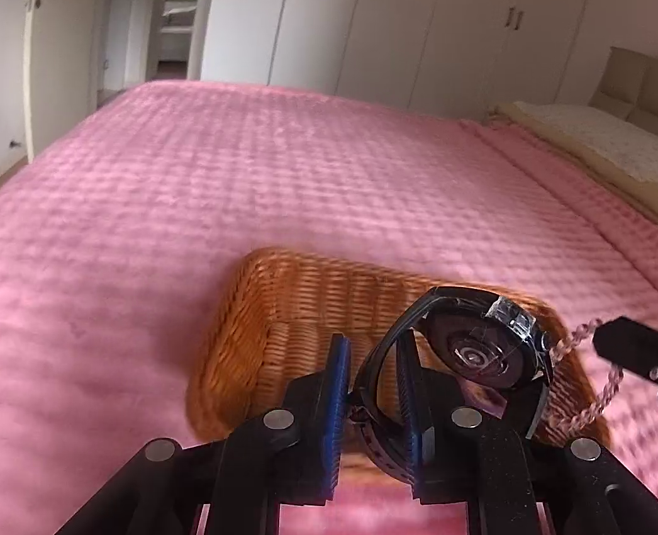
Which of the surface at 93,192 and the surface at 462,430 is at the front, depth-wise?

surface at 462,430

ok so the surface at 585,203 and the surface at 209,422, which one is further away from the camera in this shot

surface at 585,203

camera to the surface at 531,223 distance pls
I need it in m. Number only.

0.652

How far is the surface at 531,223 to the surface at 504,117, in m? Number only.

0.934

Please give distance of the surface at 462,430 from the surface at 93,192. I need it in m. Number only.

0.554

